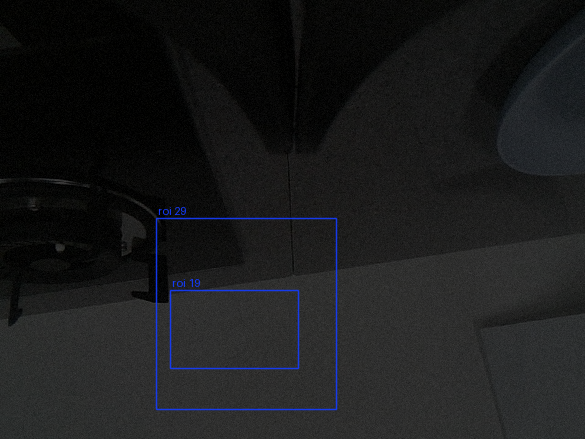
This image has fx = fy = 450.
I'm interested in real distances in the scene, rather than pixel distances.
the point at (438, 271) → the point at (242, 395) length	30.8 centimeters.
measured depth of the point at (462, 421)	55.5 centimeters.
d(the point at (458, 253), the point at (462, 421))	21.6 centimeters.
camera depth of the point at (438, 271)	62.4 centimeters.
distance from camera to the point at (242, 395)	56.4 centimeters.
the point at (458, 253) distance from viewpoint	63.2 centimeters.
